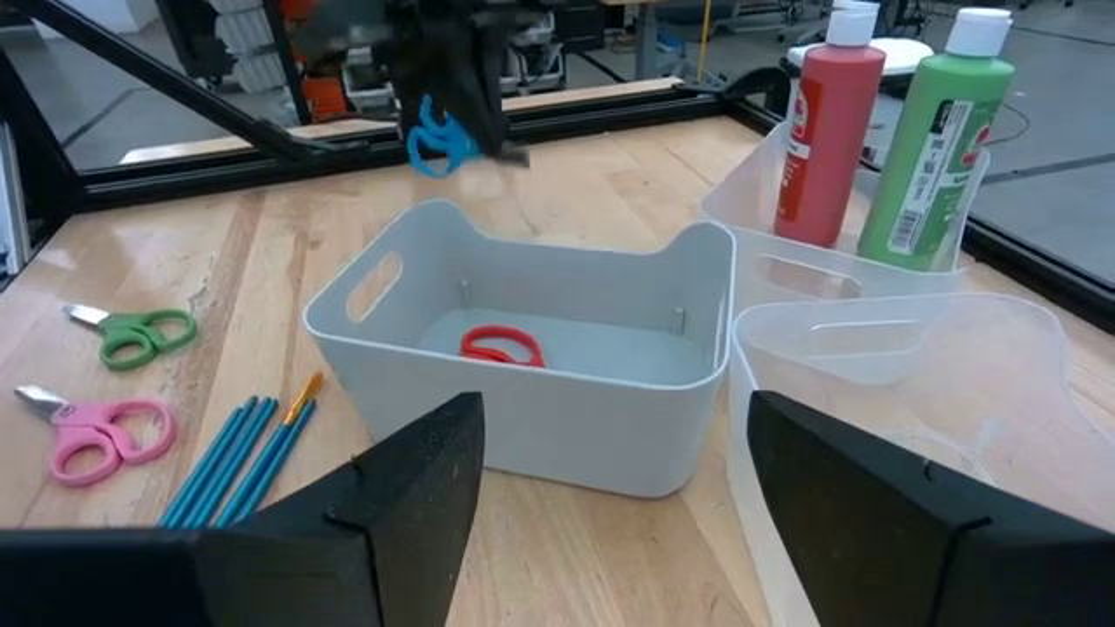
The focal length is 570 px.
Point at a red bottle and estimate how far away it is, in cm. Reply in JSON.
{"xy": [842, 68], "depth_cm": 35.2}
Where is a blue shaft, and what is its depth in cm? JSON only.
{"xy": [192, 488], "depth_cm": 27.8}
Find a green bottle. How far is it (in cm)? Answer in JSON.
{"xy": [962, 79], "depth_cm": 31.8}
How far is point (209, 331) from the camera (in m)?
0.39
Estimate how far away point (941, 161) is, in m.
0.34
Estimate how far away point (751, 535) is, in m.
0.25
